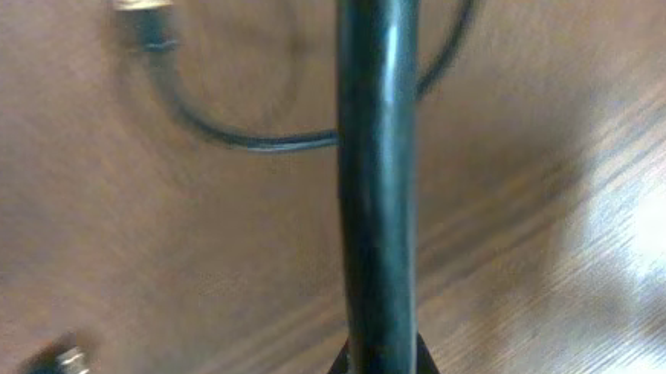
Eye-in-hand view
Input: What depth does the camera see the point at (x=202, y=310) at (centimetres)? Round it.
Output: 23 cm
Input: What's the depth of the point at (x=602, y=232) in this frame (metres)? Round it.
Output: 0.22 m
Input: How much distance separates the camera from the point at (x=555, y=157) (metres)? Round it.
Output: 0.23 m
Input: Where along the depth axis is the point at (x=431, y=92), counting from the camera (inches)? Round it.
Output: 9 in
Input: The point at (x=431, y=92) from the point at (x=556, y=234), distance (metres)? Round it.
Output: 0.09 m
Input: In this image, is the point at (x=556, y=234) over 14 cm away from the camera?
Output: yes
